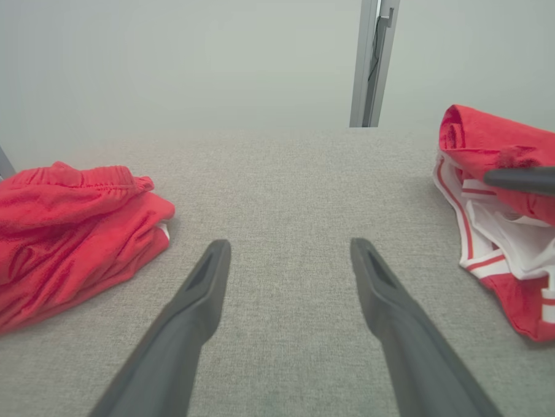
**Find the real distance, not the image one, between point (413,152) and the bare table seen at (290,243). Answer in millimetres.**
Approx. 215 mm

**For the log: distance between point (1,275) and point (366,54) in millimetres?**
Approx. 697 mm

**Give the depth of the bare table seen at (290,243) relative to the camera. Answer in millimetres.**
Approx. 230 mm

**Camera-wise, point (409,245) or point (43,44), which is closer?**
Point (409,245)

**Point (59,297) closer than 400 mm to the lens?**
Yes

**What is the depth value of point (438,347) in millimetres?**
Approx. 61 mm

